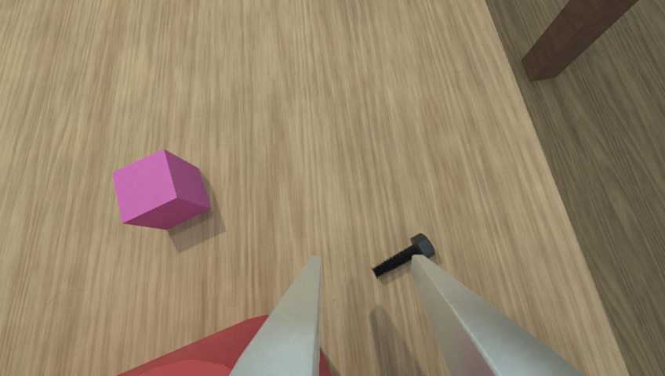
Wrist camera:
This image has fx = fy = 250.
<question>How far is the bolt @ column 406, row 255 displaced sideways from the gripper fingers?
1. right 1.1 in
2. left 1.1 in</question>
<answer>1</answer>
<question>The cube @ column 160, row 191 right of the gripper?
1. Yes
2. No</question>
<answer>2</answer>
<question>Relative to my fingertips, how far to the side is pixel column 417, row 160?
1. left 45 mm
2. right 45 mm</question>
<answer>2</answer>
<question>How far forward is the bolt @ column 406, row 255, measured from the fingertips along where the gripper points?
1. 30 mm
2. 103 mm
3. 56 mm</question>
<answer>1</answer>
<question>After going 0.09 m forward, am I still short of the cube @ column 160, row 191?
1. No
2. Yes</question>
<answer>1</answer>
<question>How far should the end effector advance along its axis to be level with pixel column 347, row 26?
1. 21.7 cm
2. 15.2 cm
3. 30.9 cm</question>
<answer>2</answer>
